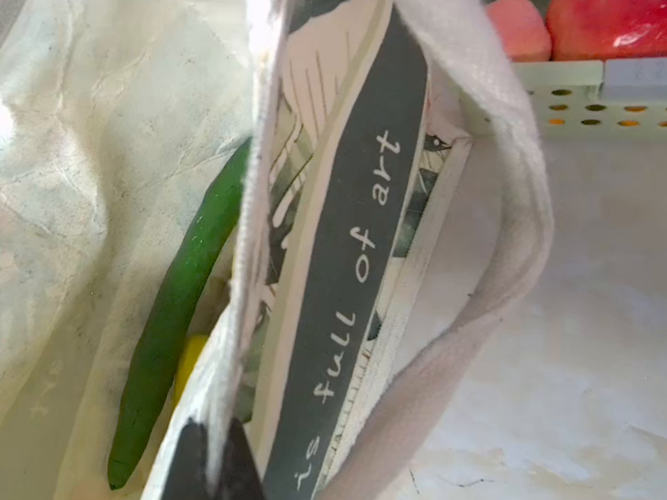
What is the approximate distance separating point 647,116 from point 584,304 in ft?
0.295

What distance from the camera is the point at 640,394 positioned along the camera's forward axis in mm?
268

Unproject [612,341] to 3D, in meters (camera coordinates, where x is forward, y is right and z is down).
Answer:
(0.275, 0.127, 0.037)

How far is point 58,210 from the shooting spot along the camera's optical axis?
0.671ft

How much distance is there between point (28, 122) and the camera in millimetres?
177

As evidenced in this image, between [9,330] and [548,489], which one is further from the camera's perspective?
[548,489]

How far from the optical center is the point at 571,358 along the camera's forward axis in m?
0.277

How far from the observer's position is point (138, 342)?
0.267m

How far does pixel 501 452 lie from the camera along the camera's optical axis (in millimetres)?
275

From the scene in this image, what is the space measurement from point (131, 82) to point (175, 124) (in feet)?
0.119

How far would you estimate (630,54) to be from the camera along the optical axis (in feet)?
0.755

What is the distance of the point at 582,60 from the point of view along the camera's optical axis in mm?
240

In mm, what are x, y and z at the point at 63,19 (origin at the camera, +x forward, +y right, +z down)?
(168, -113, -91)

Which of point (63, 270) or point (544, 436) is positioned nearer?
point (63, 270)

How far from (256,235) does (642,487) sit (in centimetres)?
24.6

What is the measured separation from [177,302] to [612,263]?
0.228 metres

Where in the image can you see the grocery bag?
(344, 214)
